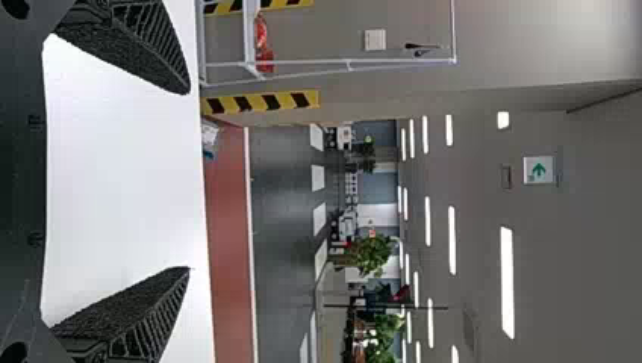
- How wide is the small white label near (538, 164), so I know how far to open the claw?
A) 0.07 metres
B) 0.13 metres
C) 0.23 metres
- C
- How far into the scene is the small white label near (538, 164), counting from the camera?
A) 1.80 metres
B) 2.74 metres
- B
